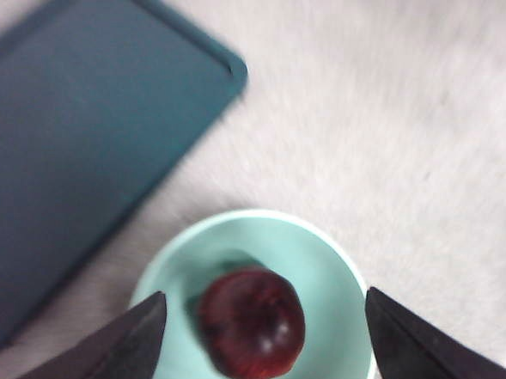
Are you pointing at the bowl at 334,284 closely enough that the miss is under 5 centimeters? no
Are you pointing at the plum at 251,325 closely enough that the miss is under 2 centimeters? no
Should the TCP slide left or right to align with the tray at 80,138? left
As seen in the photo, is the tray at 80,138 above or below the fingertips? above
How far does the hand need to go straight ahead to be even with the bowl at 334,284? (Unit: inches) approximately 3.5 inches
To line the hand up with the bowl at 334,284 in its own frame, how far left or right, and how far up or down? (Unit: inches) 1.5 inches right; 2.0 inches down
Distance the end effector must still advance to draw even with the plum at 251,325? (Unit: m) approximately 0.050 meters
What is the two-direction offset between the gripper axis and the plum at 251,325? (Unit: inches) 0.3 inches left; 1.9 inches down
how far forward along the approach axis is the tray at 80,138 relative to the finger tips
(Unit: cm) approximately 16.2 centimeters
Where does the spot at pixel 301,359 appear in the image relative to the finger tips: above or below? below
